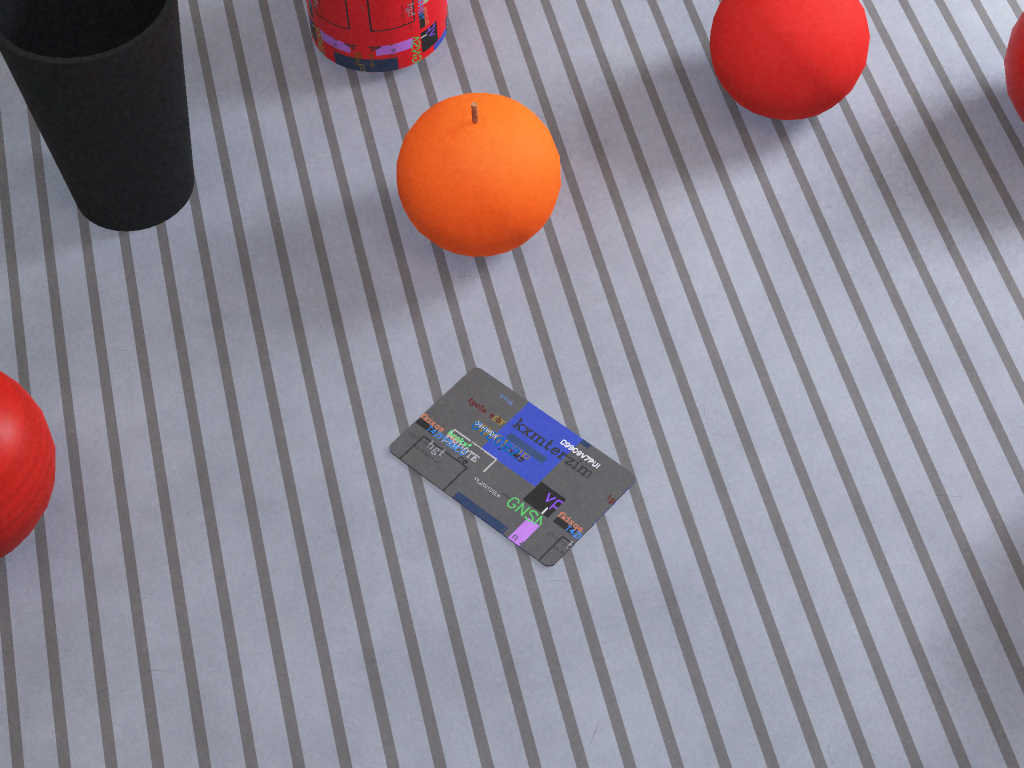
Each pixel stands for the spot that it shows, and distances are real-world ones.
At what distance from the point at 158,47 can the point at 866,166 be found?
31.2 cm

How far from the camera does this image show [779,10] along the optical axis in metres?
0.808

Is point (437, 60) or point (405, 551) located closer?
point (405, 551)

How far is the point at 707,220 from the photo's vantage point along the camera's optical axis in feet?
2.700

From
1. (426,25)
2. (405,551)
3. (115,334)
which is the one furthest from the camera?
(426,25)

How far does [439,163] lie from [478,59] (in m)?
0.132

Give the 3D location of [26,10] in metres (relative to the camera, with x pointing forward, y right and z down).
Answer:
(0.781, -0.200, -0.154)

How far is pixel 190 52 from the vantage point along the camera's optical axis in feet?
2.932

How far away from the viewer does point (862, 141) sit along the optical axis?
33.36 inches

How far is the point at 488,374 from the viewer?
30.59 inches

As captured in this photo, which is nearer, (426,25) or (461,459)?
(461,459)

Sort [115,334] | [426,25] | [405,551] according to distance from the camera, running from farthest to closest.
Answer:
[426,25]
[115,334]
[405,551]

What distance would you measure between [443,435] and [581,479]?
0.059 meters

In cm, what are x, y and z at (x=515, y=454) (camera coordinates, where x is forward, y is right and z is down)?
(75.3, 0.1, 2.8)

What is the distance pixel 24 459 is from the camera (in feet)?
2.275

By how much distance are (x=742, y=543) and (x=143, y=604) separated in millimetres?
230

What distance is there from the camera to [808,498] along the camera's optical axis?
73.8 cm

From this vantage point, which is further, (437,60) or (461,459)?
(437,60)

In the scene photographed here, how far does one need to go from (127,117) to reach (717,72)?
0.850 feet

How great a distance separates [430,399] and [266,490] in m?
0.077

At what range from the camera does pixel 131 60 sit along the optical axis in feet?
2.433

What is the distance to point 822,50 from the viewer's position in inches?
31.81

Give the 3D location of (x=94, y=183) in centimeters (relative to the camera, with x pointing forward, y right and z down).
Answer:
(80.0, -17.6, -8.5)
